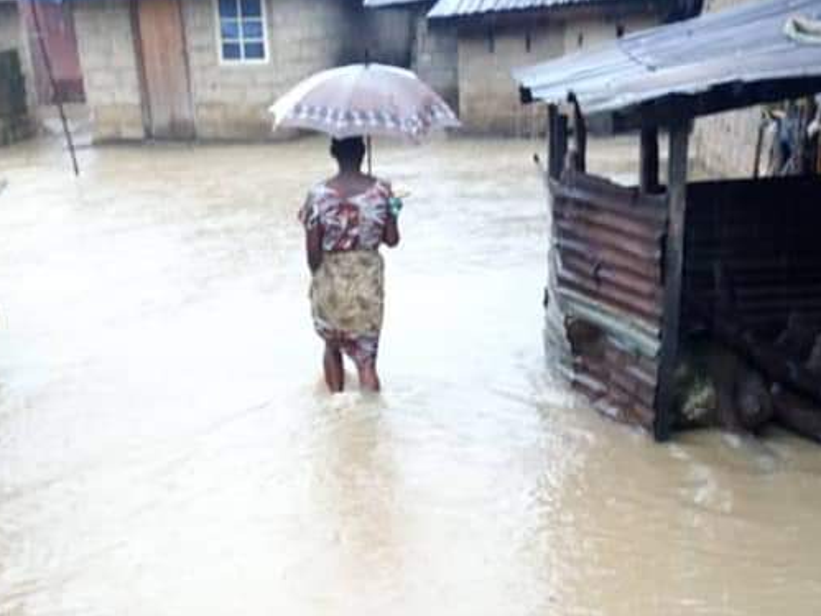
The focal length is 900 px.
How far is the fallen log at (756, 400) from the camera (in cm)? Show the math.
Edge pixels: (746, 367), (755, 433)
True size ~ 34.5 cm
Size in pixels = sqrt((755 - 746)**2 + (433 - 367)**2) = 67 px
Depth = focal length * true size / size in pixels = 900 * 34.5 / 67 = 463.4 cm
